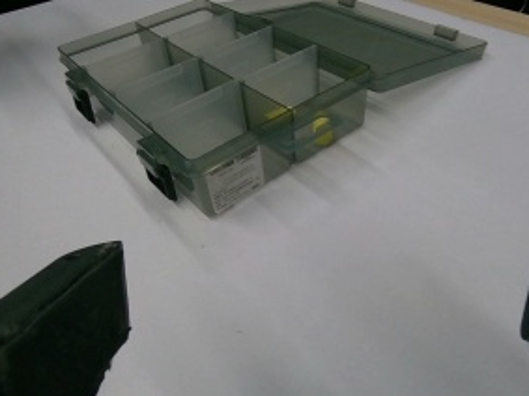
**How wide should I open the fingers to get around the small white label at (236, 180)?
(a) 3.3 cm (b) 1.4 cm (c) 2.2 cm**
a

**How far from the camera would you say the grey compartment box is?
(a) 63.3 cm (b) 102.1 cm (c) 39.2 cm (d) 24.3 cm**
d

